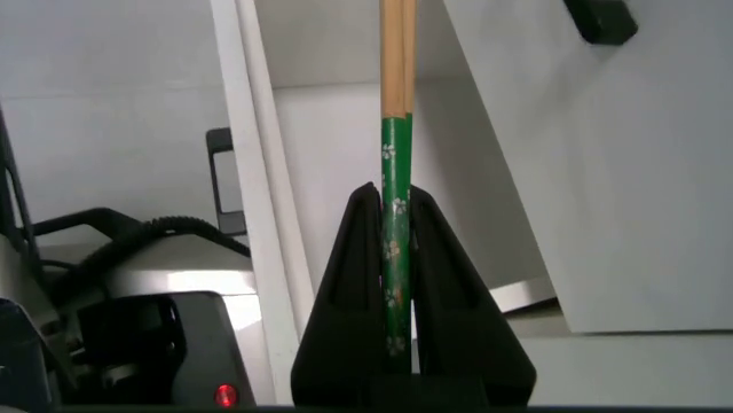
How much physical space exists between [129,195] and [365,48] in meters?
0.579

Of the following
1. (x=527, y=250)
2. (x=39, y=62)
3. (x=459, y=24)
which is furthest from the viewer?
(x=39, y=62)

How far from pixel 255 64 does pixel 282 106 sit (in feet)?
0.502

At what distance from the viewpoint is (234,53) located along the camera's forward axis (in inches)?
10.03

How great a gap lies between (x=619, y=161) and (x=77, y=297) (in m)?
0.559

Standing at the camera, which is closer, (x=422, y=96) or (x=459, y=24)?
(x=459, y=24)

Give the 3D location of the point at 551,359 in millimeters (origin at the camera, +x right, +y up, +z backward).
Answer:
(129, -105, -254)

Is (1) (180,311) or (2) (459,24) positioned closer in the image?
(2) (459,24)

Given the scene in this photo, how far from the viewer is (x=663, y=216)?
0.173 m

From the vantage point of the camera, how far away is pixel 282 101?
444 mm

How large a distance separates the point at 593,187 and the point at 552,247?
5.3cm

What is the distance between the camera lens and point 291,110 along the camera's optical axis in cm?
44.2

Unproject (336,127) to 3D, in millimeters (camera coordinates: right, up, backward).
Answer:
(-32, 93, -442)

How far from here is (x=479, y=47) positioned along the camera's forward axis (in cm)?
28.1

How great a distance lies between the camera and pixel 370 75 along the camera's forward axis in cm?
45.4

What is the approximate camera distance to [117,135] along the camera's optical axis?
761 mm

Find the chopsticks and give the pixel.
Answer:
(396, 79)

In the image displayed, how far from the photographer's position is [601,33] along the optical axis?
6.87 inches
